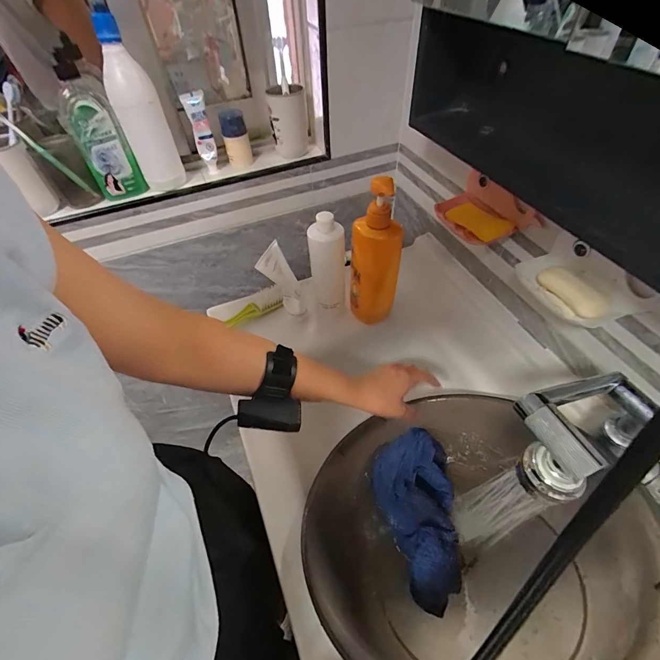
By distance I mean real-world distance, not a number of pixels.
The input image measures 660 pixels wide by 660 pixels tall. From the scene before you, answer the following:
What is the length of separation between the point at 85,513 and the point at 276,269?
1.558 feet

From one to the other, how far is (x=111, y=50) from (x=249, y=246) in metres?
0.41

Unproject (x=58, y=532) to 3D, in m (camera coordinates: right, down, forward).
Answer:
(-0.123, 0.092, 0.160)

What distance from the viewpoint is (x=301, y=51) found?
0.70 meters

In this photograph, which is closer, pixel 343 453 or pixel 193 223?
pixel 343 453

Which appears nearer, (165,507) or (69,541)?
(69,541)

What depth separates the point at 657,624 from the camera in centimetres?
27.4

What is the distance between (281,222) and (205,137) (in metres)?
0.23

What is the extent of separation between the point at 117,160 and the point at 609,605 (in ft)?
3.04

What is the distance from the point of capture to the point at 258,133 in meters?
0.82

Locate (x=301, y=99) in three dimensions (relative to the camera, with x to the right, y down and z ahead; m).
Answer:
(-0.058, -0.474, 0.722)

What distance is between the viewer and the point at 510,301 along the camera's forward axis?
651 mm

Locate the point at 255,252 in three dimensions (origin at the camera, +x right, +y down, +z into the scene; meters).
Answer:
(-0.181, -0.188, 0.856)

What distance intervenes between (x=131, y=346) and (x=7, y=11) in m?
1.22

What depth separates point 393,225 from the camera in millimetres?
537

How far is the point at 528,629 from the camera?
1.302 feet

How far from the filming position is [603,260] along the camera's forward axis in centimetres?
45.2

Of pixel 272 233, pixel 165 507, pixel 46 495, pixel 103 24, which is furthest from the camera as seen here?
pixel 272 233

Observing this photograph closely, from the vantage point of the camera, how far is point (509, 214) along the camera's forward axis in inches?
22.65

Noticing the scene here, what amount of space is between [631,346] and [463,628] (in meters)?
0.41

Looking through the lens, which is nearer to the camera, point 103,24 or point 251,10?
point 103,24

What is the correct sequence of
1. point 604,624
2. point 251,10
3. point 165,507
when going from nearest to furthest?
point 165,507 < point 604,624 < point 251,10

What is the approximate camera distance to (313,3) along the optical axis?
58.4 centimetres
